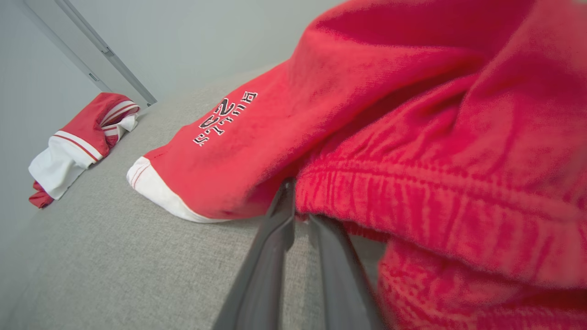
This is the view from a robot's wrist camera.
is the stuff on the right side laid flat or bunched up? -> It's bunched up in loose folds.
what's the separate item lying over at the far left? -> crumpled red and white garment
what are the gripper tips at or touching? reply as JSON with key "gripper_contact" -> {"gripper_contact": "gathered edge of the red fabric"}
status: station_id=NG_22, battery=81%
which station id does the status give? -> The station id is NG_22.
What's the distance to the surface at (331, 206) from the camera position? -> 3.0 in.
